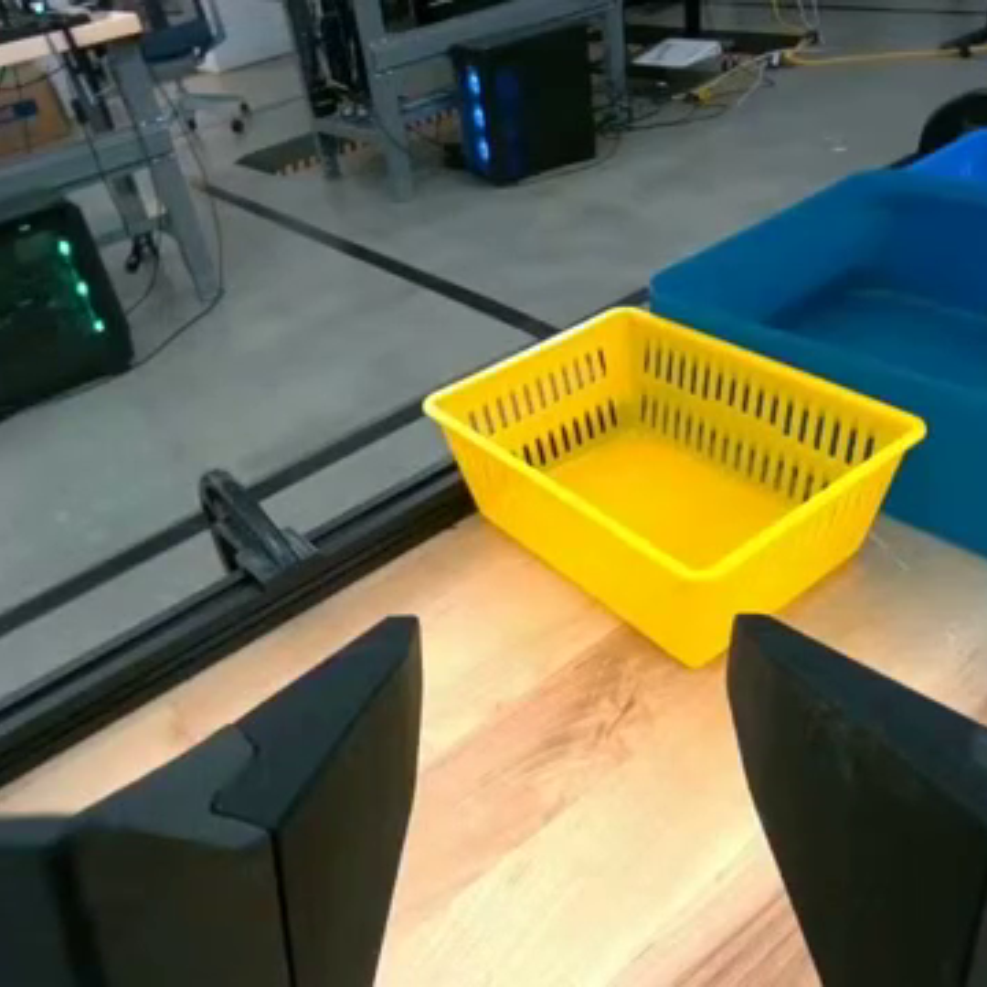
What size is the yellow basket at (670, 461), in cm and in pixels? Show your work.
Physical span ≈ 14.9 cm
Edges: (535, 345), (835, 567)
Span in the image = √((835 - 535)² + (567 - 345)²) = 373 px
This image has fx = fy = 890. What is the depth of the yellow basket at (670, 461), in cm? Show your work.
Distance from the camera = focal length × physical span / span in the image = 890 × 14.9 / 373 = 35.6 cm
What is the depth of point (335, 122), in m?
3.546
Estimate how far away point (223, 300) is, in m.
2.880
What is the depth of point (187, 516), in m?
1.898
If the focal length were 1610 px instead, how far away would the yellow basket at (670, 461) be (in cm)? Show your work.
Distance from the camera = focal length × physical span / span in the image = 1610 × 14.9 / 373 = 64.3 cm
